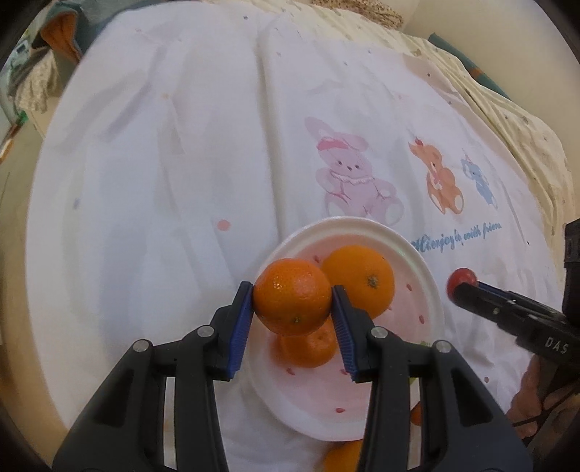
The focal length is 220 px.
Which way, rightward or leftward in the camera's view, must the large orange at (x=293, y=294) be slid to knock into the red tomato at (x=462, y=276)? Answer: Rightward.
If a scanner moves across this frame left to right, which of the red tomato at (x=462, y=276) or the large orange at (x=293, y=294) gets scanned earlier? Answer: The large orange.
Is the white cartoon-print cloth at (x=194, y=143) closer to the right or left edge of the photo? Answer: Left.
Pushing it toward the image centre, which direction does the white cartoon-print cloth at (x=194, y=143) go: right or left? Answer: Right.
